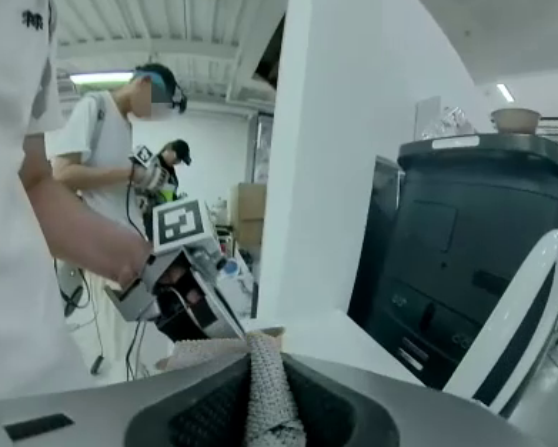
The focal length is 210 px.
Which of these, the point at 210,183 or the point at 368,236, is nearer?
the point at 368,236

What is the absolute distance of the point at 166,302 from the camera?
0.703ft

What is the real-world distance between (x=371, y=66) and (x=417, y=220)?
46.5 centimetres

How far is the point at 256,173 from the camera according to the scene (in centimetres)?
229.2

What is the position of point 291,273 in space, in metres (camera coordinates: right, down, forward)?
(0.034, 0.130, 0.551)

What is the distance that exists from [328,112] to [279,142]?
0.578 ft

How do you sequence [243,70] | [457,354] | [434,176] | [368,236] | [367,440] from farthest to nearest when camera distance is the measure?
1. [243,70]
2. [368,236]
3. [434,176]
4. [457,354]
5. [367,440]

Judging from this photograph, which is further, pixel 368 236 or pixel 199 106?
pixel 199 106

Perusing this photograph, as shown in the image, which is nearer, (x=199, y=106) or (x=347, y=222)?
(x=347, y=222)

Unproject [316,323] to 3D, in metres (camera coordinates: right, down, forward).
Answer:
(0.106, 0.277, 0.558)

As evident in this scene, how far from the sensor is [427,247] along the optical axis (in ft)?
1.794

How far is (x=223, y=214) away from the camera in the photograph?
6.653 feet

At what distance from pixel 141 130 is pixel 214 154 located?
49.88 inches

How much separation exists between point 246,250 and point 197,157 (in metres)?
2.258

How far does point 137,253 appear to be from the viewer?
232 millimetres

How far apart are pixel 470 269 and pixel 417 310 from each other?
19.8 cm

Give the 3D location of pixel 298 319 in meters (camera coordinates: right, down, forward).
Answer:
(0.059, 0.271, 0.574)

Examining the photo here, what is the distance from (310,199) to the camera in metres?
0.535

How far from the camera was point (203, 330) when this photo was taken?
0.632 ft

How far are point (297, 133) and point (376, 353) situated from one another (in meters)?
0.549

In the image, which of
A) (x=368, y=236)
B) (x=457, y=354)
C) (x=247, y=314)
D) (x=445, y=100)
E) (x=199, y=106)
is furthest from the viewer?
(x=199, y=106)

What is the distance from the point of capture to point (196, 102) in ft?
10.270

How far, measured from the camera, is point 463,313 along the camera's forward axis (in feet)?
1.355
